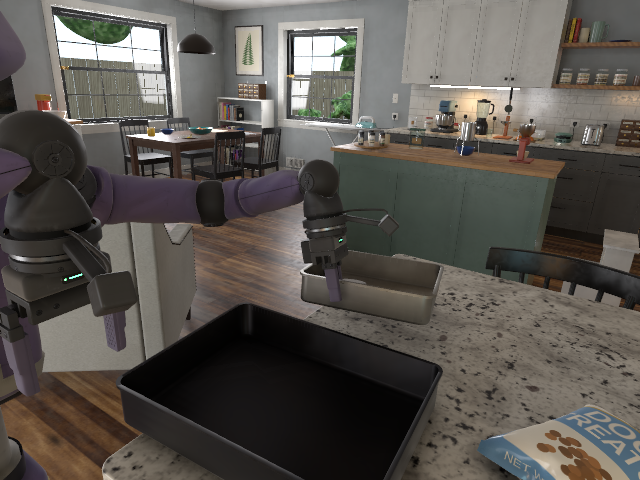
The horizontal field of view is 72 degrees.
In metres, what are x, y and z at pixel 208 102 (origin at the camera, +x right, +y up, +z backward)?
(-1.754, 2.163, -6.865)

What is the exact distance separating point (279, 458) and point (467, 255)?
2786 millimetres

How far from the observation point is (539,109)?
4.737m

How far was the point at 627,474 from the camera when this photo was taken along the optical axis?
1.620ft

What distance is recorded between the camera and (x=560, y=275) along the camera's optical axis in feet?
4.211

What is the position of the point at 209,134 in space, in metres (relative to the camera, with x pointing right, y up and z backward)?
(-1.371, 1.309, -5.415)

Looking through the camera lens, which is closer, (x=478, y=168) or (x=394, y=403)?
(x=394, y=403)

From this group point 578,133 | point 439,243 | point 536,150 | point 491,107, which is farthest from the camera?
point 491,107

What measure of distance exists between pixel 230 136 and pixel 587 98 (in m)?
3.708

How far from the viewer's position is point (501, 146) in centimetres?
446.0

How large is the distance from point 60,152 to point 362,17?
5.955 metres

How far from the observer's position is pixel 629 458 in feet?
1.674

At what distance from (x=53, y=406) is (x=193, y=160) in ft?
16.032

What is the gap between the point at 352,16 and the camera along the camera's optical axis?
18.388ft

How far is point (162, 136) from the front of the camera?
16.604 ft

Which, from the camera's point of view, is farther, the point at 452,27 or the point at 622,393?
the point at 452,27

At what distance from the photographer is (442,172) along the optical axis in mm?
3054

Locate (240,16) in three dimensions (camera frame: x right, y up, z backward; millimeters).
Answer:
(-1192, 3352, -6547)

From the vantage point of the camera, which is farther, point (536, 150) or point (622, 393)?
point (536, 150)

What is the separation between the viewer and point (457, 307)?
3.249 feet

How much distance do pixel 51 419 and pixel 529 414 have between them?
194.6 centimetres

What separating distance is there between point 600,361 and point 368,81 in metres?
5.422

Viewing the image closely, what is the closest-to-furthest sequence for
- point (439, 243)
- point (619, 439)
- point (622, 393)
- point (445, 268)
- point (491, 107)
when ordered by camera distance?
1. point (619, 439)
2. point (622, 393)
3. point (445, 268)
4. point (439, 243)
5. point (491, 107)
